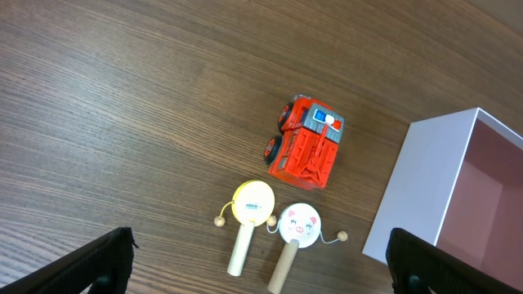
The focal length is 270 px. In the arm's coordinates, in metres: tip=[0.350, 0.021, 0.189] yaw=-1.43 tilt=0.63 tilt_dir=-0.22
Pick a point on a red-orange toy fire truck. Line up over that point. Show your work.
Red-orange toy fire truck: pixel (300, 153)
Where the gripper would land: (214, 201)
Offset right in the picture ≈ 0.071 m
Offset up in the picture ≈ 0.047 m
Picture right, in the arm's axes = (cos(yaw), sin(yaw)) = (cos(-1.43), sin(-1.43)) = (0.140, -0.990)
Picture up, in the arm's axes = (-sin(yaw), cos(yaw)) = (0.990, 0.140)
Move = offset right × picture right + offset up × picture up = 0.071 × (0.140, -0.990) + 0.047 × (0.990, 0.140) = (0.056, -0.064) m
Goal = tip + move = (0.350, 0.021) + (0.056, -0.064) = (0.406, -0.043) m
Length of the move = √(0.056² + (-0.064)²) = 0.085 m
Lined up before the move (within 0.02 m)? 0.085 ≥ 0.02, so no
